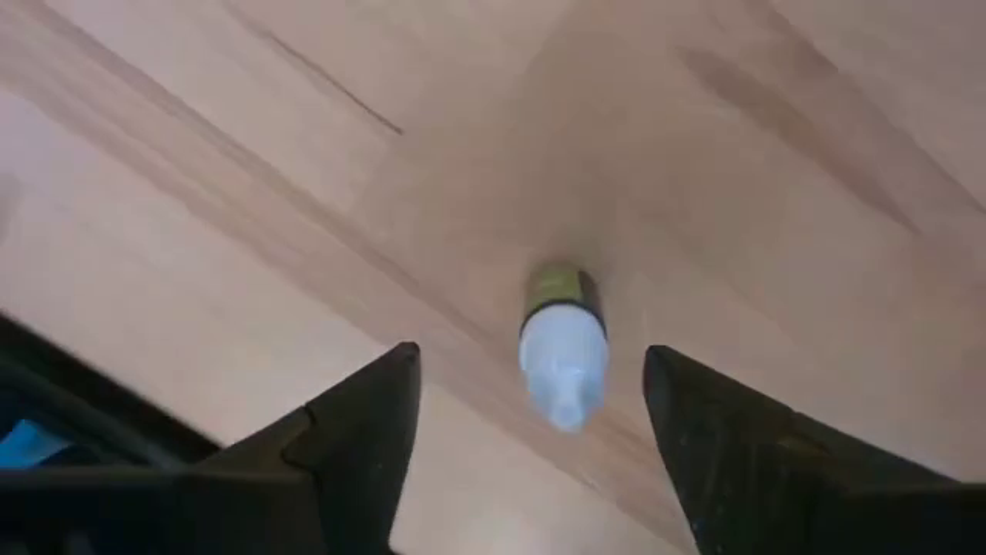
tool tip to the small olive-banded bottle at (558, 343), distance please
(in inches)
0.6

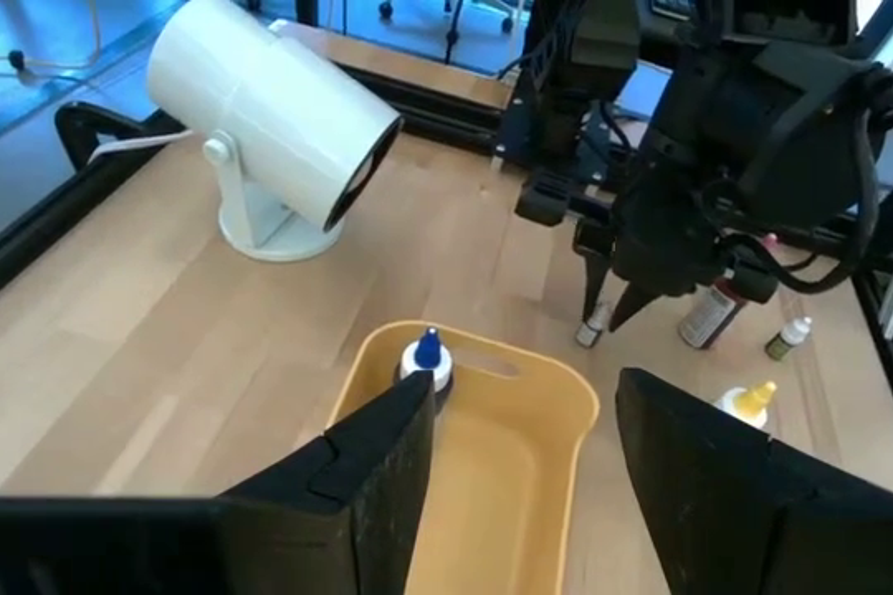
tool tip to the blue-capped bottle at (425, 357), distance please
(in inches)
7.1

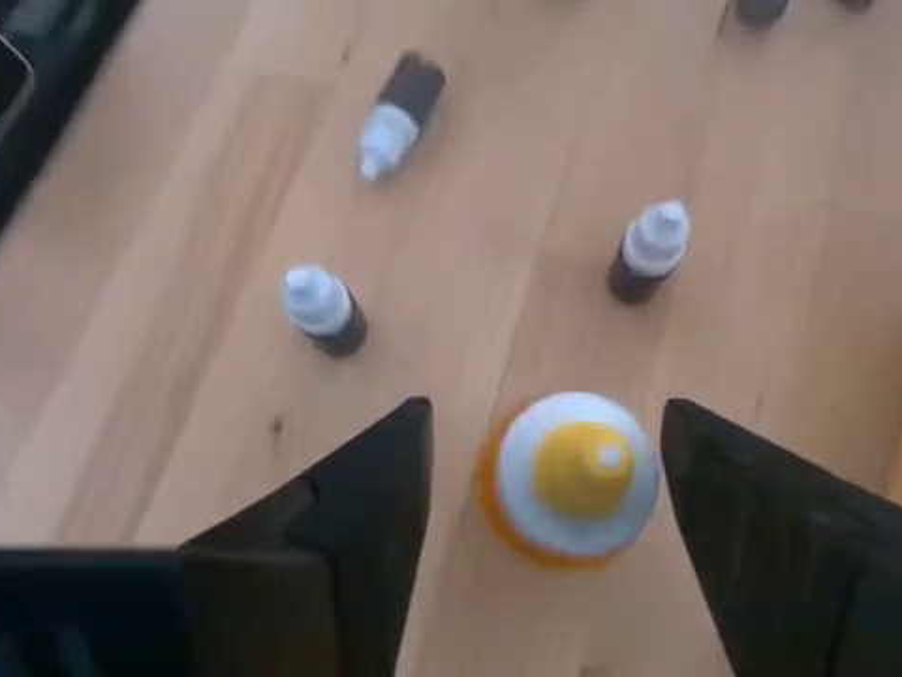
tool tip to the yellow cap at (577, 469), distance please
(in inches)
0.6

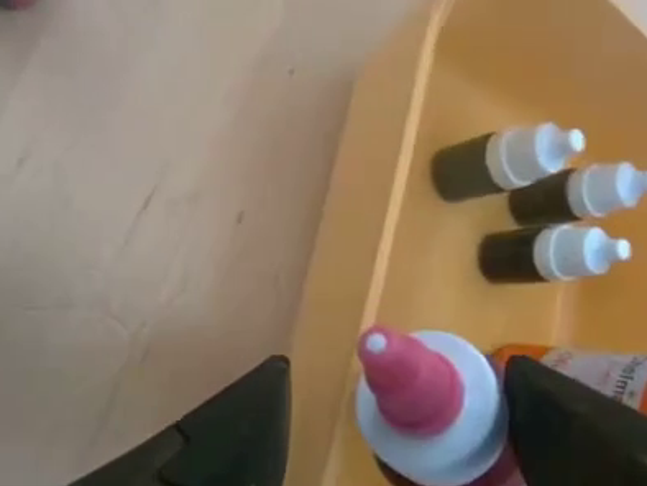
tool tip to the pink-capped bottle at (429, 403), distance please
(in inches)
0.9

